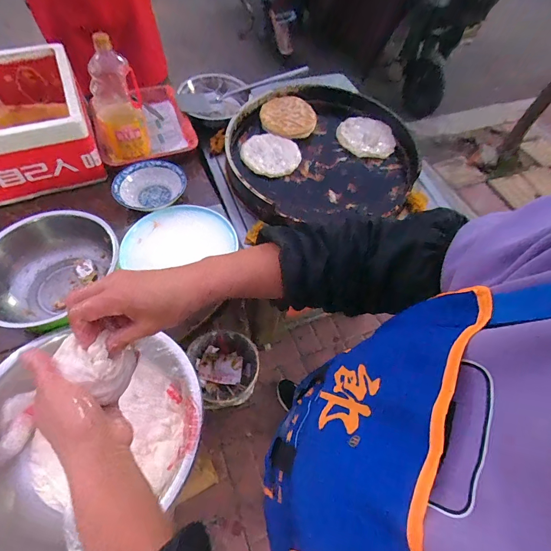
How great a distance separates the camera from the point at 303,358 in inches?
57.82

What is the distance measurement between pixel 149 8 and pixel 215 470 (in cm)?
181.6

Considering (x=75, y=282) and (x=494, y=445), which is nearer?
(x=494, y=445)

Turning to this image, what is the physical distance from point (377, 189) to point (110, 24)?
1.241 meters

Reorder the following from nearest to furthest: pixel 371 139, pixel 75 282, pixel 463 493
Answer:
1. pixel 463 493
2. pixel 75 282
3. pixel 371 139

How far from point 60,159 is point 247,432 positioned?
3.471ft

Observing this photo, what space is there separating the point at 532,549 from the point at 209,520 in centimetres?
123.3

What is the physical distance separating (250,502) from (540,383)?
124.8cm

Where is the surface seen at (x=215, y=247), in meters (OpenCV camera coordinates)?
(-0.151, -0.070, 0.860)

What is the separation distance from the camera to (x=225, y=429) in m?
1.248

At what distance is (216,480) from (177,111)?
123.7cm

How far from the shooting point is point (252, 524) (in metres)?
1.143

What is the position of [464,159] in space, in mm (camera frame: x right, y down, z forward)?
(1290, -797, 2325)

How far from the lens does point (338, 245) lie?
1.212ft

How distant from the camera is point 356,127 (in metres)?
1.070

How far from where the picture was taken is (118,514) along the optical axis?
25.9 centimetres

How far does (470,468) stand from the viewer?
19.7 cm

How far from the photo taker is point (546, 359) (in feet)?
0.641

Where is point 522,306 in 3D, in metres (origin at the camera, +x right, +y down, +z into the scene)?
(0.160, 0.020, 0.220)

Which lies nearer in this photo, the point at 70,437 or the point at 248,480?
the point at 70,437

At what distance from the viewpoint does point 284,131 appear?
1.046 meters

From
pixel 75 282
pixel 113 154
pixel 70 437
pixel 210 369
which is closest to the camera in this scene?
pixel 70 437

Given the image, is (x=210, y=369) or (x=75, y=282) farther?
(x=210, y=369)
